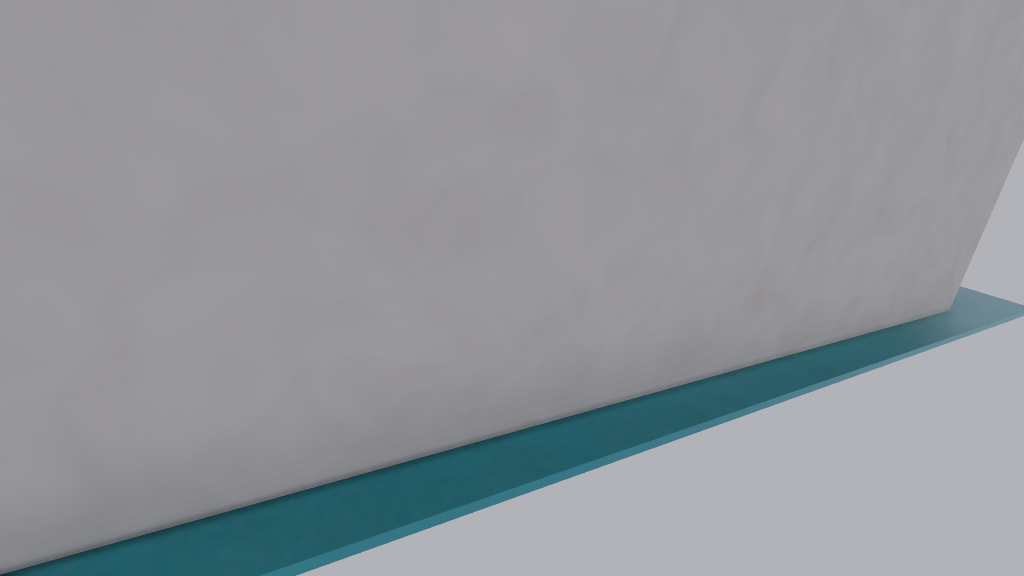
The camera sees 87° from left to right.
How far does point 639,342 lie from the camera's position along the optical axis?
8.604ft

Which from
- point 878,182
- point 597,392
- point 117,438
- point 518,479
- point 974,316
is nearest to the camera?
point 117,438

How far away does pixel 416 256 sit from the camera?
180.8 centimetres

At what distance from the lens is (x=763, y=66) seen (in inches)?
94.13

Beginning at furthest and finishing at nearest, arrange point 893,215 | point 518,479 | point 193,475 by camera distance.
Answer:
point 893,215
point 518,479
point 193,475

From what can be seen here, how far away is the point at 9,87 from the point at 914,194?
4.544 meters

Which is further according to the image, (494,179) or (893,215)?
(893,215)

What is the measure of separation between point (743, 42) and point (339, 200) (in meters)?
1.798

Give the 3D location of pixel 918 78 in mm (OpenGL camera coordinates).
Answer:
(2357, 1215, -3140)

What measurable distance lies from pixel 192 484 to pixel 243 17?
4.455 ft

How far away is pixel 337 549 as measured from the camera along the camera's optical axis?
168.7 cm

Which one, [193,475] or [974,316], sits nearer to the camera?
[193,475]

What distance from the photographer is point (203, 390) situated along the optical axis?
1591 millimetres

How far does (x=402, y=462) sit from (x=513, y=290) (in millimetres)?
792

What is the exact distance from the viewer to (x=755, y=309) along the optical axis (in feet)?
10.133

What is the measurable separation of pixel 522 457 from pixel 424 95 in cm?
143.2

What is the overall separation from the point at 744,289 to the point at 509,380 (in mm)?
1508

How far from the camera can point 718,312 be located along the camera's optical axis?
9.504ft

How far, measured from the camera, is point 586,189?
6.887ft

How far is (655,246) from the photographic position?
2.434 metres

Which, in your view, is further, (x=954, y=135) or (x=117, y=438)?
(x=954, y=135)

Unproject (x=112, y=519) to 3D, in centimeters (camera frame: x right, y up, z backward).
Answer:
(-116.8, -67.7, -158.3)

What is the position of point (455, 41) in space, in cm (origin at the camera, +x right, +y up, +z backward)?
(-16.9, 73.8, -162.1)
